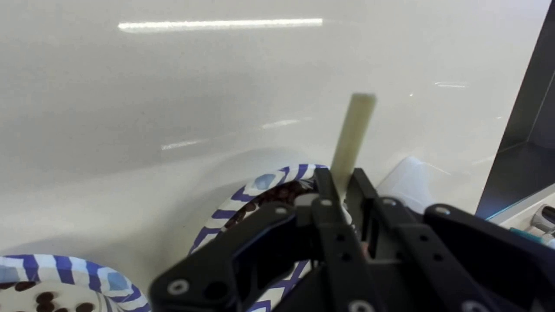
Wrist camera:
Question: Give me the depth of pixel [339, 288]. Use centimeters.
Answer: 7.4 cm.

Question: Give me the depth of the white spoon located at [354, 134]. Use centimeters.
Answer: 15.0 cm.

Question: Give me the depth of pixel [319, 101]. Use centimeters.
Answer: 24.1 cm.

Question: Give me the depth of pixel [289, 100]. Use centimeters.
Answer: 22.6 cm.

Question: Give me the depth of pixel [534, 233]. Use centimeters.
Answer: 64.7 cm.

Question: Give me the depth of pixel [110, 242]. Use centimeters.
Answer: 20.2 cm.

